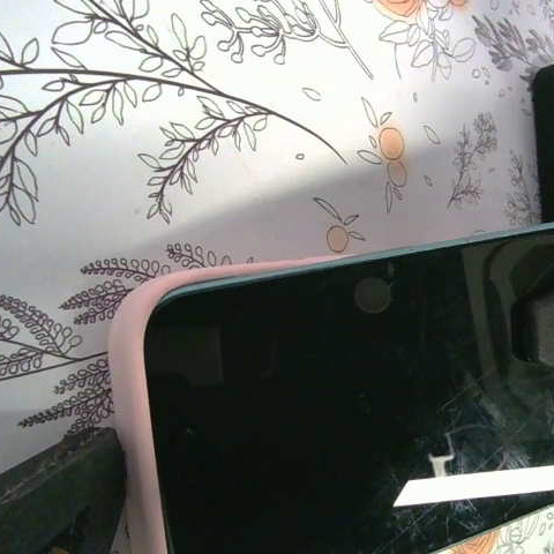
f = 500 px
Query: To centre the black phone case @ [546, 80], which direction would be productive to pan, right or left?
[1] left
[2] right
Result: [2]
Query: If the arm reached for the image centre instead of the black phone case @ [546, 80], which way would it be off from the black phone case @ [546, 80], left or right?
[1] right
[2] left
Result: [2]
